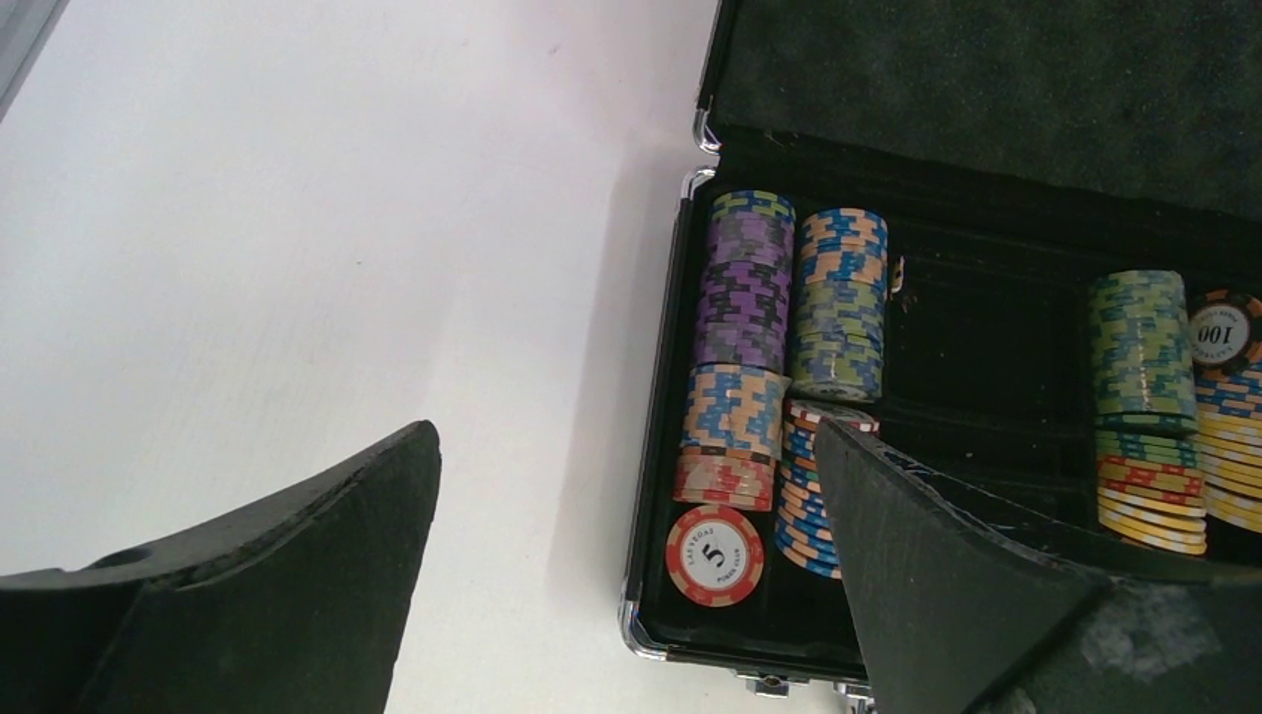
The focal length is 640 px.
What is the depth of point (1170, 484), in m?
0.262
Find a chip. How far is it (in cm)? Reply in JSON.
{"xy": [716, 558], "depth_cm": 25.8}
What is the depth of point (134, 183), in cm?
30.0
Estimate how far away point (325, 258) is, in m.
0.300
